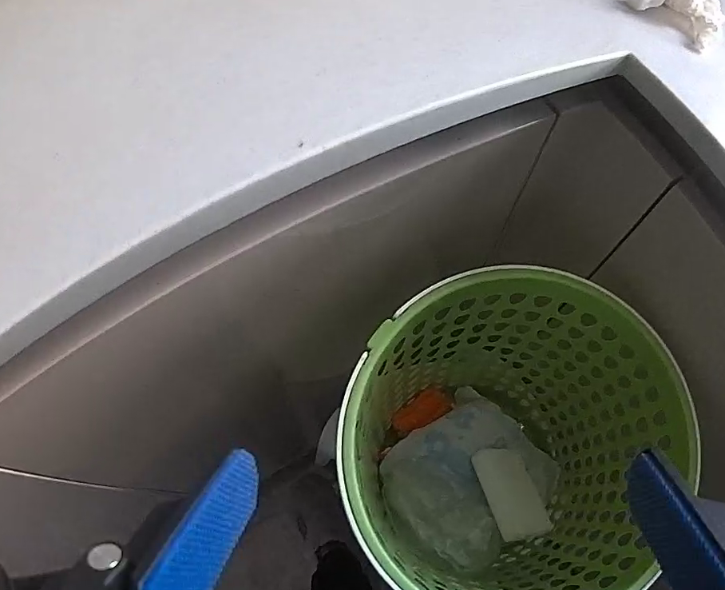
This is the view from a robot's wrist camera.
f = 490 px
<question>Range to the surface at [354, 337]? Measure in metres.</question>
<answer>Roughly 0.447 metres.</answer>
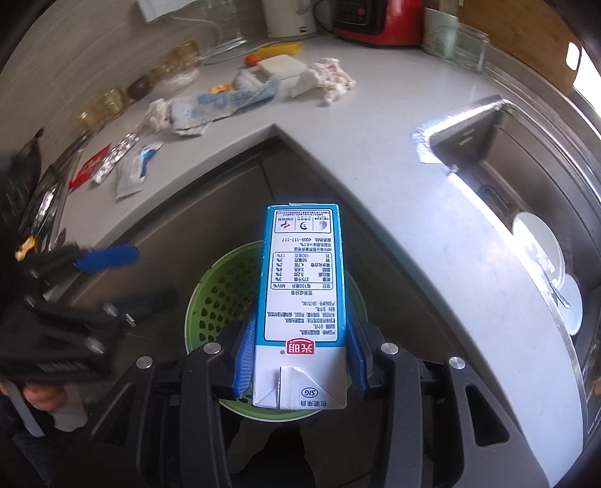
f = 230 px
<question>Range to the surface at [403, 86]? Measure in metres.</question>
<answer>Roughly 0.264 metres.</answer>
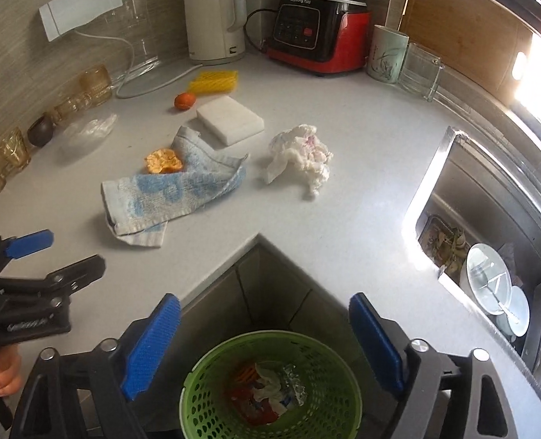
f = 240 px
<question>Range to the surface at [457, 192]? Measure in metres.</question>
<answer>Roughly 0.454 metres.</answer>
